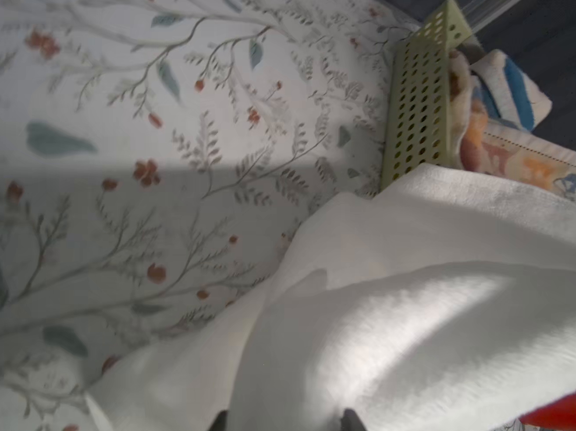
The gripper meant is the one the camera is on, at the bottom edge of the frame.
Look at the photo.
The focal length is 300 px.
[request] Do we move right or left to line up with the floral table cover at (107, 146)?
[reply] left
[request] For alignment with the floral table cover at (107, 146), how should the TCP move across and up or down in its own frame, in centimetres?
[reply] 10.3 to the left / 6.5 up
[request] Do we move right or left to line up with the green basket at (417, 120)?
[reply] right
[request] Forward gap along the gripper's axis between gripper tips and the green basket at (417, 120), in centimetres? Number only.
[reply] 30.3
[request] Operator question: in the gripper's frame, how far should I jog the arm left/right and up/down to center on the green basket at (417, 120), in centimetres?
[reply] 15.6 to the right / 6.9 up
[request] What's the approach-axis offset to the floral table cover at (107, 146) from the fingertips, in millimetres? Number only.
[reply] 125
